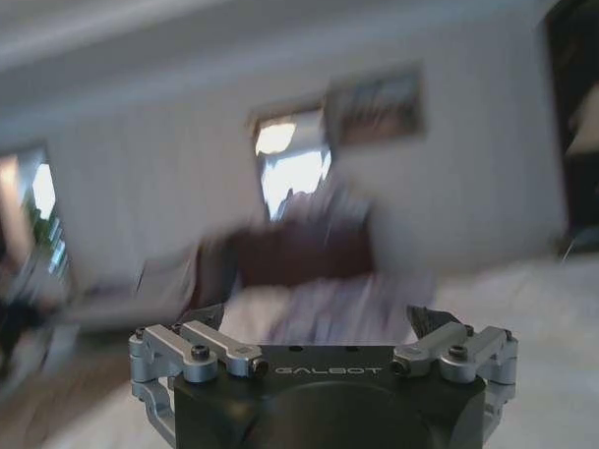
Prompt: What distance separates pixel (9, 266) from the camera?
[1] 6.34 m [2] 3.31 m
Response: 2

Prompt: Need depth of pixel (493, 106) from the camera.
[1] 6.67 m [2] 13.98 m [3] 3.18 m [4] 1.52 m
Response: 3

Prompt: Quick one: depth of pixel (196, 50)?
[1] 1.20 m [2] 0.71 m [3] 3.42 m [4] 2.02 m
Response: 3

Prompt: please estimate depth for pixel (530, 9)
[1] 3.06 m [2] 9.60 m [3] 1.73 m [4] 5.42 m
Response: 1

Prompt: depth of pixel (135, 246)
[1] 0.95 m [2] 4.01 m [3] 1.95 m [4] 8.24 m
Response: 2

